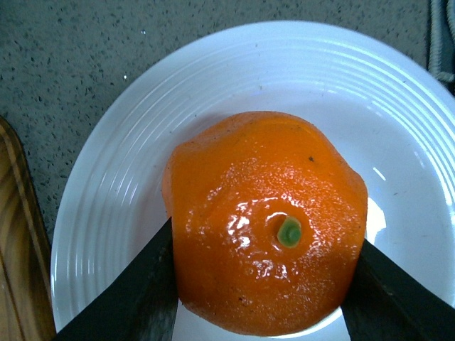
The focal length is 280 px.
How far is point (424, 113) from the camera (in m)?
0.151
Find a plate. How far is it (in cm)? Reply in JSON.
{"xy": [377, 104], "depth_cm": 15.0}
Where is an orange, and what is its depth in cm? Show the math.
Location: (259, 168)
Edges: (173, 237), (366, 207)
Size in pixels = sqrt((366 - 173)^2 + (237 - 207)^2) = 195 px
Real size: about 5.4 cm
Depth = focal length * real size / size in pixels = 280 * 5.4 / 195 = 7.8 cm
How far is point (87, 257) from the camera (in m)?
0.116
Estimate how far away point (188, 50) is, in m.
0.127
